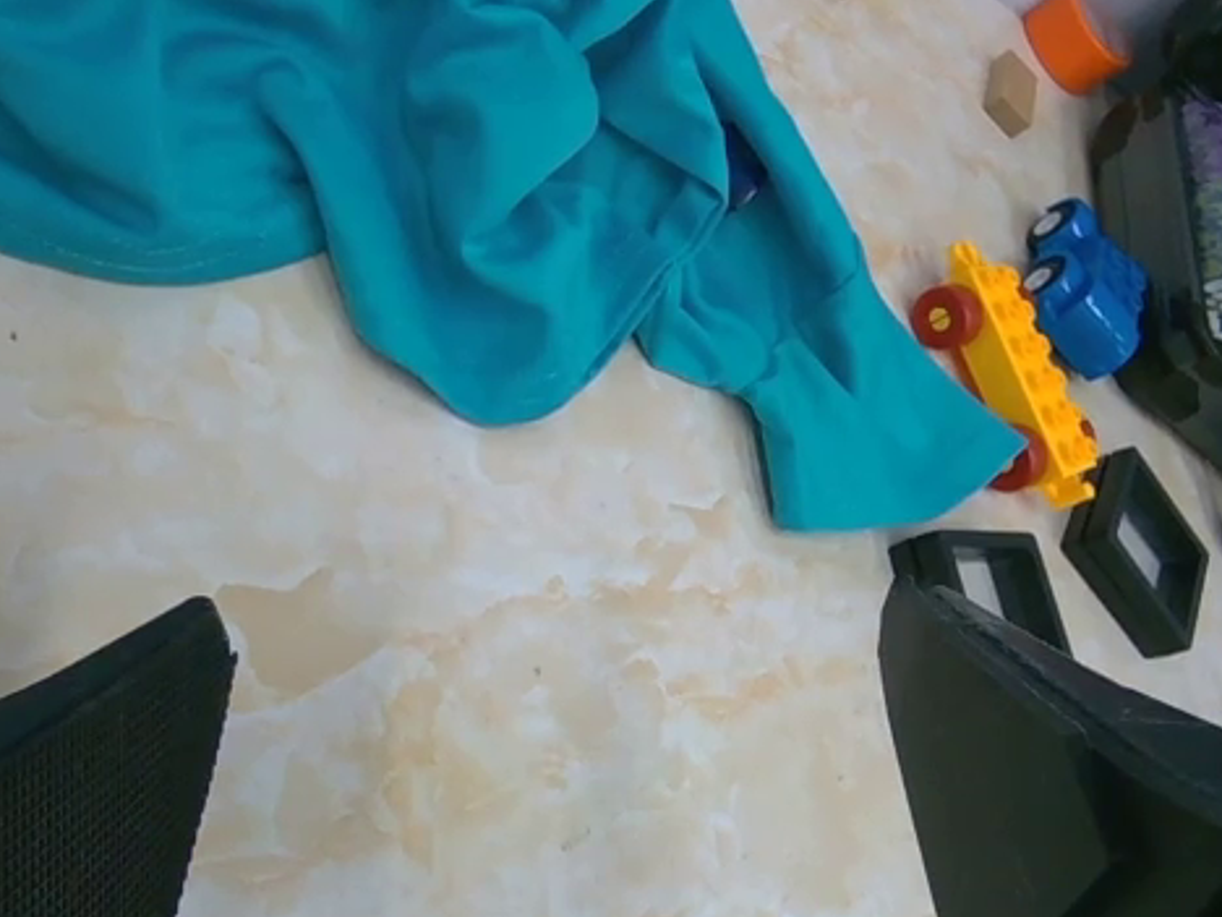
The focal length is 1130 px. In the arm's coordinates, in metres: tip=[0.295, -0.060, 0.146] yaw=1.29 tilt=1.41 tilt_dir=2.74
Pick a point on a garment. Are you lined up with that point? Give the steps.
Garment: at (507, 309)
Where the gripper would land, going straight down: (218, 801)
Error right in the picture ≈ 0.050 m
Error up in the picture ≈ 0.133 m
Picture right, in the arm's axes = (cos(yaw), sin(yaw)) = (cos(1.29), sin(1.29)) = (0.277, 0.961)
Picture up, in the arm's axes = (-sin(yaw), cos(yaw)) = (-0.961, 0.277)
Move = error right × picture right + error up × picture up = 0.050 × (0.277, 0.961) + 0.133 × (-0.961, 0.277) = (-0.114, 0.085) m
New position = tip + move = (0.295, -0.060) + (-0.114, 0.085) = (0.181, 0.025) m
Distance to move = √((-0.114)² + 0.085²) = 0.142 m
Lined up (within 0.02 m)? 0.142 ≥ 0.02, so no
